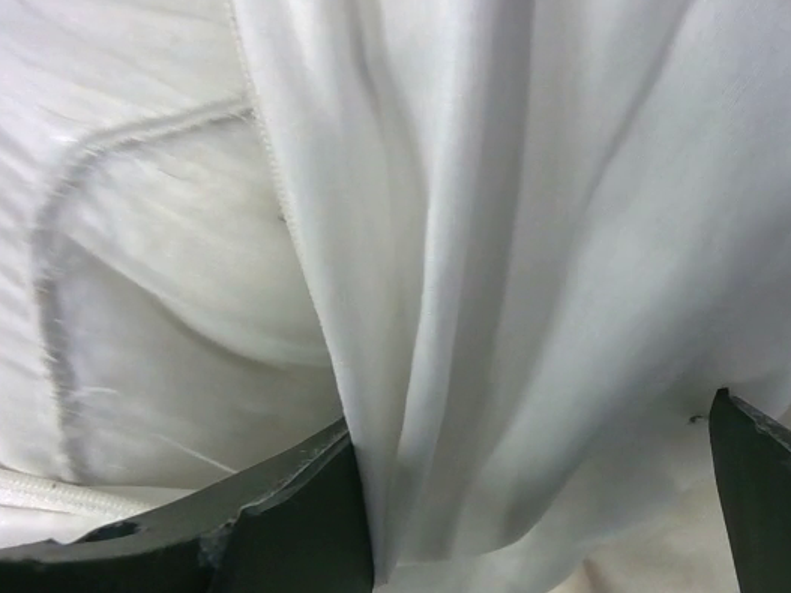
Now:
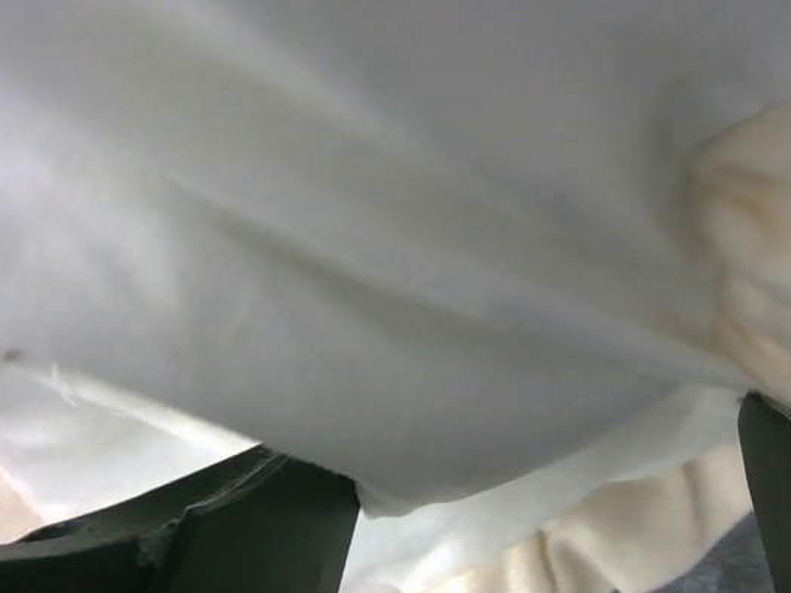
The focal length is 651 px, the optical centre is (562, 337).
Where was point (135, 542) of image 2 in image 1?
on the gripper
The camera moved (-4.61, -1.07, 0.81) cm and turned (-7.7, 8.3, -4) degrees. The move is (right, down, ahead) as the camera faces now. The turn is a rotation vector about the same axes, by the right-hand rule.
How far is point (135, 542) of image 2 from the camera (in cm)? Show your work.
Match in image 1: it moves with the camera, so can't triangulate
Depth ~ 6.9 cm
